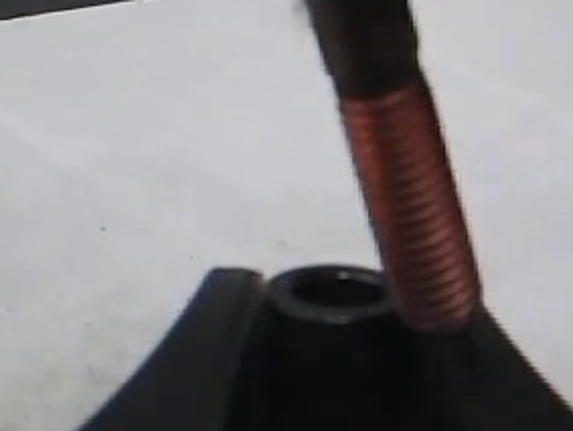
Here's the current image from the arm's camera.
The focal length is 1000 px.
<question>please estimate depth for the point at (x=335, y=383)
[A] 6.6 in
[B] 1.7 in
[C] 4.2 in
[D] 2.7 in</question>
<answer>C</answer>
<question>Depth of the copper-threaded bolt at (x=407, y=205) from the viewer?
[A] 3.8 in
[B] 1.7 in</question>
<answer>A</answer>
<question>Tell me the distance between the camera and the point at (x=389, y=189).
[A] 7.6 in
[B] 30.8 in
[C] 3.7 in
[D] 15.3 in</question>
<answer>C</answer>
<question>I'd like to know which is nearer the camera: the point at (x=92, y=150) or the point at (x=517, y=3).
[A] the point at (x=92, y=150)
[B] the point at (x=517, y=3)</question>
<answer>A</answer>
